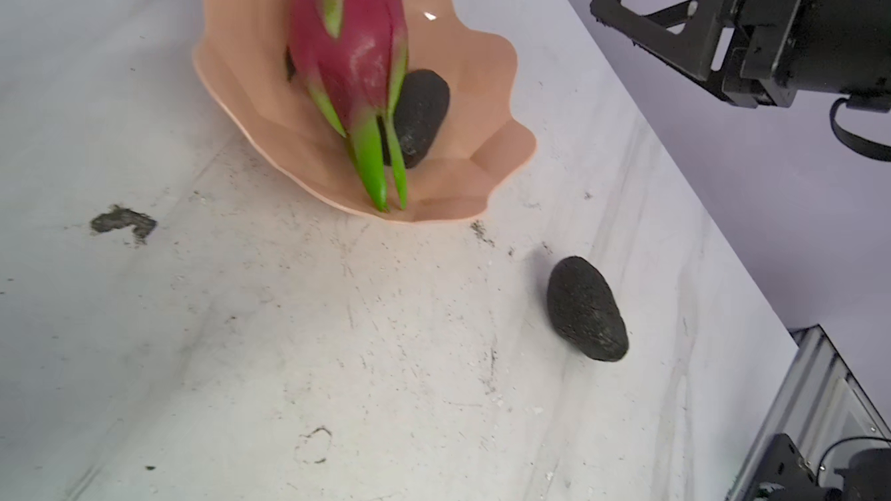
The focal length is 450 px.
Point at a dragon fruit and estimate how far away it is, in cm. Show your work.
Pixel: (346, 45)
Edge pixels: (295, 69), (405, 69)
Apparent size = 405 - 295 = 110 px
Physical size ≈ 7.4 cm
Distance = focal length × physical size / apparent size = 450 × 7.4 / 110 = 30.3 cm
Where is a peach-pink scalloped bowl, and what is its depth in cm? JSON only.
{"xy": [484, 145], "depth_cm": 38.1}
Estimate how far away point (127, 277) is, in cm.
25.9
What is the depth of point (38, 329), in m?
0.233
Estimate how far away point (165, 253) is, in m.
0.272
